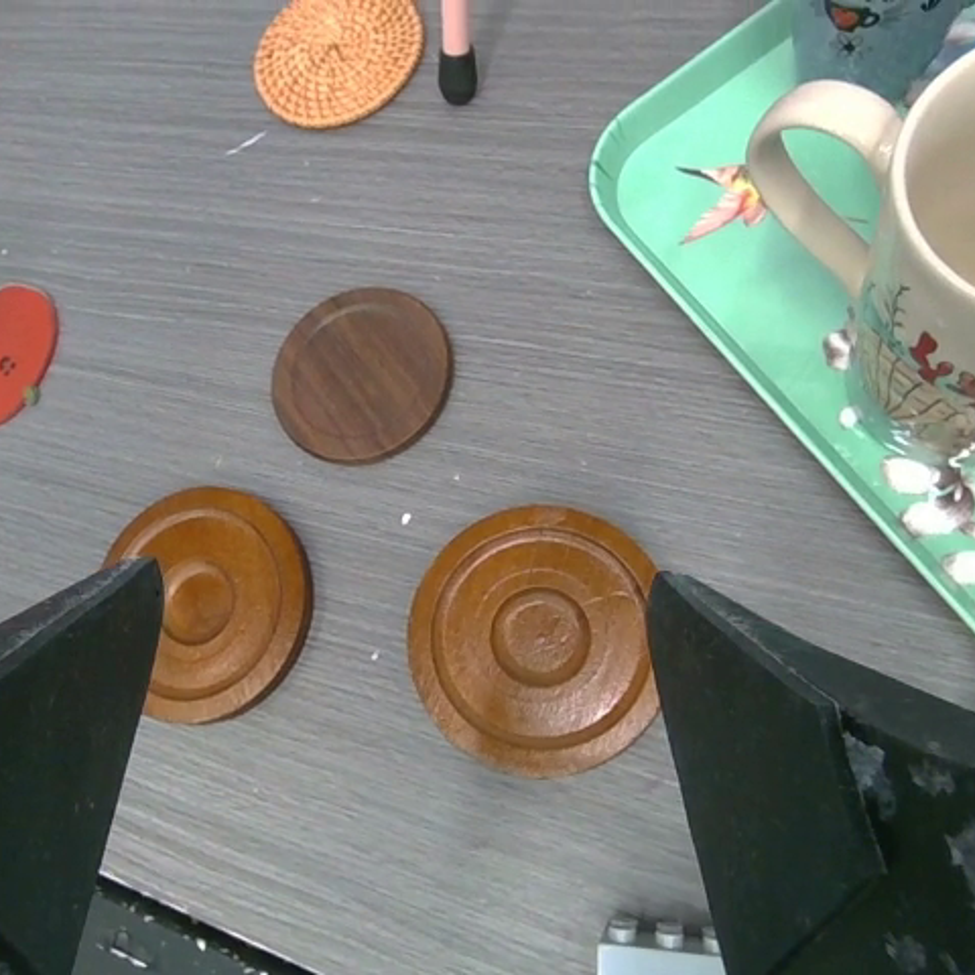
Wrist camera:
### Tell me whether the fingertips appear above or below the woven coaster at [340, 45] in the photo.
below

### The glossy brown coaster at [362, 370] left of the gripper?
yes

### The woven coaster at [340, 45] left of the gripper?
yes

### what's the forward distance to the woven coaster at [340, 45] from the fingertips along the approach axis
41.3 centimetres

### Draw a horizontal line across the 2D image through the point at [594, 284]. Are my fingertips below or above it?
below

